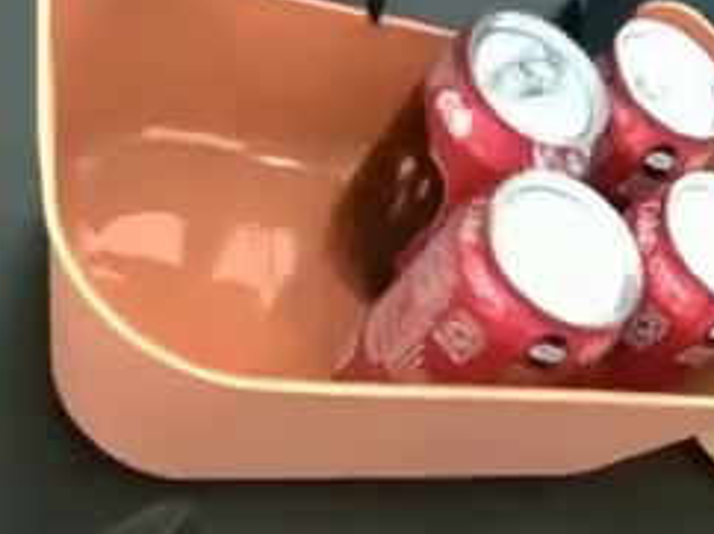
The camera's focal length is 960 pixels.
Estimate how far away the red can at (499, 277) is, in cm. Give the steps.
True span ~ 7.8 cm
Endpoints: (399, 277), (638, 277)
Span in pixels = 638 - 399 = 239 px
Depth = focal length * true span / span in pixels = 960 * 7.8 / 239 = 31.3 cm
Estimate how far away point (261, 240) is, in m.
0.389
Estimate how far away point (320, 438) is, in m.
0.291
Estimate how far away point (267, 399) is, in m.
0.243
